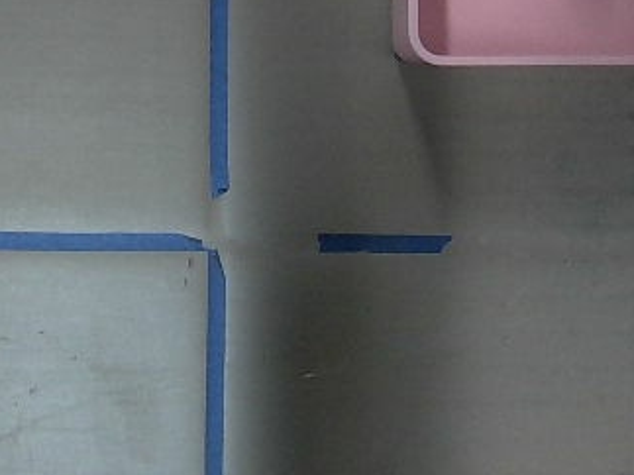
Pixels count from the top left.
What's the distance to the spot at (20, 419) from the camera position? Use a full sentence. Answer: From the viewpoint of this photo, the spot at (20, 419) is 0.507 meters away.
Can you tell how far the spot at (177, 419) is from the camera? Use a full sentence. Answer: From where the picture was taken, the spot at (177, 419) is about 0.514 meters away.
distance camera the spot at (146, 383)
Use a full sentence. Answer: The spot at (146, 383) sits 0.510 meters from the camera.
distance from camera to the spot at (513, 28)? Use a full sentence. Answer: The spot at (513, 28) has a depth from the camera of 0.499 meters.
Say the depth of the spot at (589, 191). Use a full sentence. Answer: Measured from the camera, the spot at (589, 191) is 0.516 meters away.
